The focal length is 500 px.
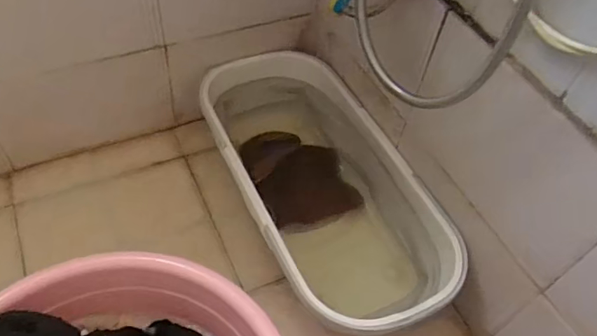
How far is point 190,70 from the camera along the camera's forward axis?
872mm

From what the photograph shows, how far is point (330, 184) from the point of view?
2.905 feet

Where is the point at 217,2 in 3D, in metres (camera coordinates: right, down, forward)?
(-0.130, -0.266, 0.802)

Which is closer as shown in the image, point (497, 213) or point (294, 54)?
point (497, 213)

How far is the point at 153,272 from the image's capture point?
2.012 ft

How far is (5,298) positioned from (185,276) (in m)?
0.198

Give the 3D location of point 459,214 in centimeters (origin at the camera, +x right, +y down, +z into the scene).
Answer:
(22.6, 6.6, 70.5)

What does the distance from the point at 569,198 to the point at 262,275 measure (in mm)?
446

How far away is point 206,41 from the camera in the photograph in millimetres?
843

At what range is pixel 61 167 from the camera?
0.888m

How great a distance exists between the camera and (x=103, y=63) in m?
0.812

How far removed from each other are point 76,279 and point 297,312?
1.055 ft

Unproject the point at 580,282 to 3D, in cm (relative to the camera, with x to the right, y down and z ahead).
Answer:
(30.6, 12.5, 54.9)

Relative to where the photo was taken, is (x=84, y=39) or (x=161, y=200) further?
(x=161, y=200)

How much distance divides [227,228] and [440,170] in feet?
1.154

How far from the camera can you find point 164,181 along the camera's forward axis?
2.864 ft

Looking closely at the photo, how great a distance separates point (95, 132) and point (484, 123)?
66.5 centimetres

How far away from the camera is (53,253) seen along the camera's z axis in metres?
0.778

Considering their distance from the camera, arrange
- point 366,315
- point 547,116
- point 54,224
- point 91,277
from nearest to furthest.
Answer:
point 547,116, point 91,277, point 366,315, point 54,224

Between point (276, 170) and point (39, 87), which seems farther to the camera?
point (276, 170)

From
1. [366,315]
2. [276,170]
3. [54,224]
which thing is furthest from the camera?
[276,170]

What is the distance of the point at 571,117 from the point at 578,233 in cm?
12.5

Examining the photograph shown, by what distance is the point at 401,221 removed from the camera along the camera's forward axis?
0.801 meters
